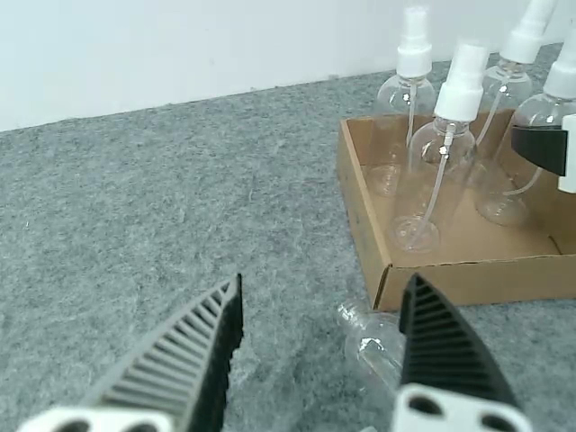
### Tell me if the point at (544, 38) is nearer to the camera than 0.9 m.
yes

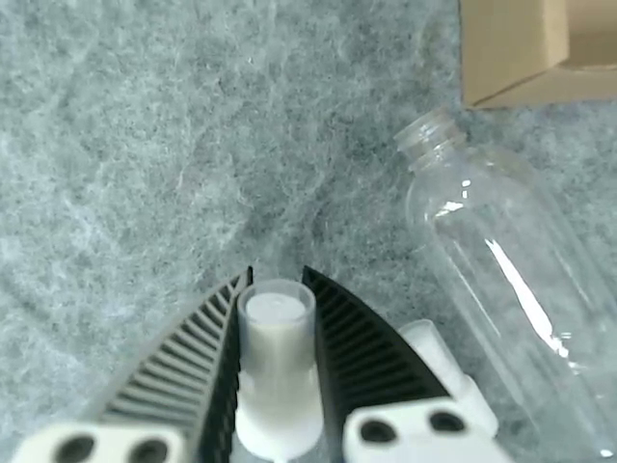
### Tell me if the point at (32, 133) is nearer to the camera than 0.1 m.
no

